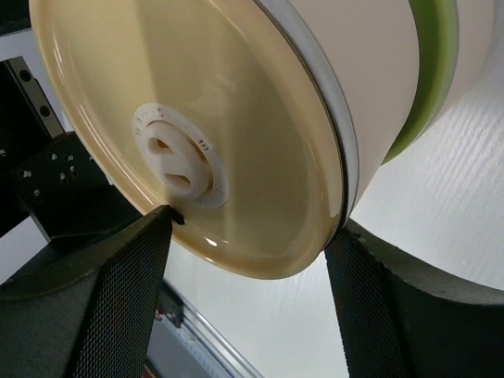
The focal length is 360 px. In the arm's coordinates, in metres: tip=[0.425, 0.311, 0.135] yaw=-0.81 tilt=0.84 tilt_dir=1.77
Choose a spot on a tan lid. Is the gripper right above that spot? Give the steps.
Tan lid: pixel (145, 30)
Spot straight below the gripper: (244, 207)
Error right in the picture ≈ 0.003 m
Error up in the picture ≈ 0.073 m
Picture right, in the arm's axes = (cos(yaw), sin(yaw)) = (cos(-0.81), sin(-0.81)) = (0.689, -0.724)
Picture up, in the arm's axes = (-sin(yaw), cos(yaw)) = (0.724, 0.689)
Move = error right × picture right + error up × picture up = 0.003 × (0.689, -0.724) + 0.073 × (0.724, 0.689) = (0.055, 0.048) m
New position = tip + move = (0.425, 0.311) + (0.055, 0.048) = (0.480, 0.359) m
Distance to move = √(0.055² + 0.048²) = 0.073 m
Lined up (within 0.02 m)? 0.073 ≥ 0.02, so no
